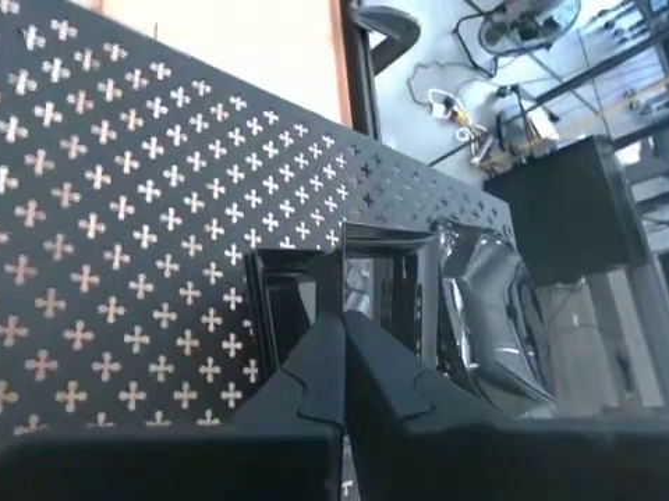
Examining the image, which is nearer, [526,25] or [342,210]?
[342,210]

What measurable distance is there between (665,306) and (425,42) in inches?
68.03

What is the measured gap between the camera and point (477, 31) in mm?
2987

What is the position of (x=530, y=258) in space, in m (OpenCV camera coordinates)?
(0.934, 0.038, 2.243)

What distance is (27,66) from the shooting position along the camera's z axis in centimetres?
12.4

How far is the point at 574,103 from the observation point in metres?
3.260

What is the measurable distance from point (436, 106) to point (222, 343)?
8.062ft

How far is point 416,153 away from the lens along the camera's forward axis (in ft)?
7.053

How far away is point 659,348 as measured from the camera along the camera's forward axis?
205.7 cm

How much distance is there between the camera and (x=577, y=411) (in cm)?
233.0

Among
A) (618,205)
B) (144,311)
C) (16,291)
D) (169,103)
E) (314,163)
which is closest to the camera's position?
(16,291)

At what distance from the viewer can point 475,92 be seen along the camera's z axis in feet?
9.140

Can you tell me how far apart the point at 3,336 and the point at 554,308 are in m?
2.654

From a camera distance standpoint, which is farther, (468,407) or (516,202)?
(516,202)

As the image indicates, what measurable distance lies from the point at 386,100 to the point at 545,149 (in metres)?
1.055

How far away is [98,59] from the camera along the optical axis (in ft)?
0.458

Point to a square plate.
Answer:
(347, 284)

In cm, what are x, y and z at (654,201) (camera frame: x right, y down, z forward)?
(174.8, -27.1, 261.0)
